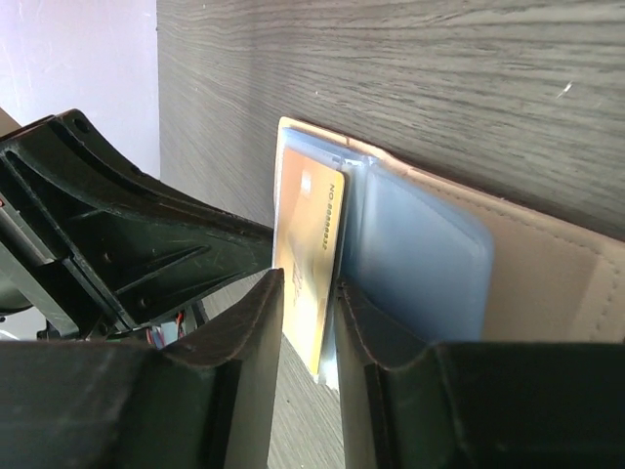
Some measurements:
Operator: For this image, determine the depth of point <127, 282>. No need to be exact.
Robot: Its depth is about 18 cm.
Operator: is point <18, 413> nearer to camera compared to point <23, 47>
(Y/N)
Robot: Y
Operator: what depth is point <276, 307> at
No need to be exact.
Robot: Point <276, 307> sits about 13 cm away.
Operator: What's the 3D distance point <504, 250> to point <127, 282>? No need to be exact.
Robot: About 16 cm apart.
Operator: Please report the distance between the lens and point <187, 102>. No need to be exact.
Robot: The depth is 40 cm.
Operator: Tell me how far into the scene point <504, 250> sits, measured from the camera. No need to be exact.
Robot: Maybe 9 cm.
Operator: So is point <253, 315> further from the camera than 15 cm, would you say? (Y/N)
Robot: N
